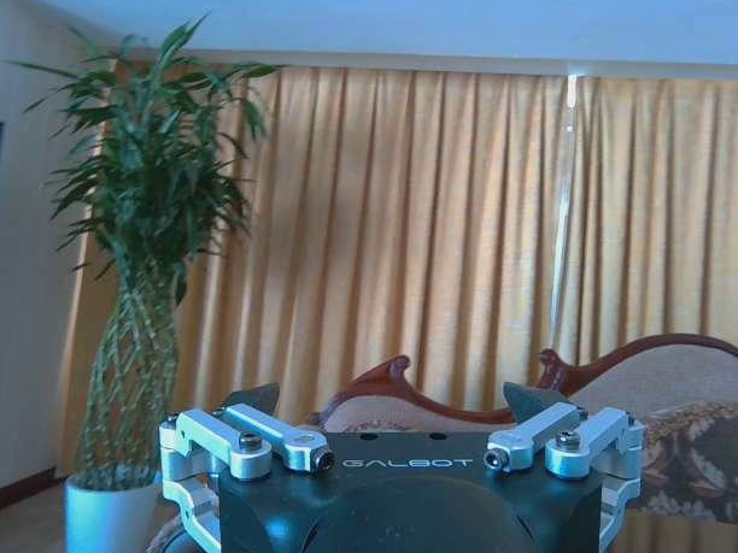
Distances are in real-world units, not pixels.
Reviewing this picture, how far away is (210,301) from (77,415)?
3.014 feet

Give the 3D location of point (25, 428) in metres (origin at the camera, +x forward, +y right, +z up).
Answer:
(2.304, -1.688, -0.748)

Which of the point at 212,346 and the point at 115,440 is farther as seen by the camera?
the point at 212,346

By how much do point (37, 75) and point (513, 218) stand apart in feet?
7.582

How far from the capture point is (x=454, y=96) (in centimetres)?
248.5

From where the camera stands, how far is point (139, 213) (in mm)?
1757

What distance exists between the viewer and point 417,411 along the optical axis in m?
1.782

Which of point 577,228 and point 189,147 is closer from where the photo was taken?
point 189,147

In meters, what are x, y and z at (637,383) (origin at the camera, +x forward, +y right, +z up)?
(1.707, 0.973, -0.390)

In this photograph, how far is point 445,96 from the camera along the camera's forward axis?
8.169 feet

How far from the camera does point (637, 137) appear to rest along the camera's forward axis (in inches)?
94.36

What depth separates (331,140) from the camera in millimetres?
2533

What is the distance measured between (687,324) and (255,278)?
217.0cm

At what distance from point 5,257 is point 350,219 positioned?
1.601 metres

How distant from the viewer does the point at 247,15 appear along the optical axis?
6.724 feet

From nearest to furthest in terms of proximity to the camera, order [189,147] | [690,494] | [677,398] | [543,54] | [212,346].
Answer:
[690,494] → [677,398] → [189,147] → [543,54] → [212,346]

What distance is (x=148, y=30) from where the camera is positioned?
88.60 inches

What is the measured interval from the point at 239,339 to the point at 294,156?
3.323ft

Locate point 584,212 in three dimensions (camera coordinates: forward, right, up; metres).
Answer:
(2.367, 1.074, 0.319)

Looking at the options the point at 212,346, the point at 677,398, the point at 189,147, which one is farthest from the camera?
the point at 212,346

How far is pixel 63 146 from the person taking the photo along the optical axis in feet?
7.774

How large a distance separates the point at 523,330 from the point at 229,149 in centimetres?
178.7

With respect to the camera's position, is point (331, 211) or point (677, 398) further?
point (331, 211)
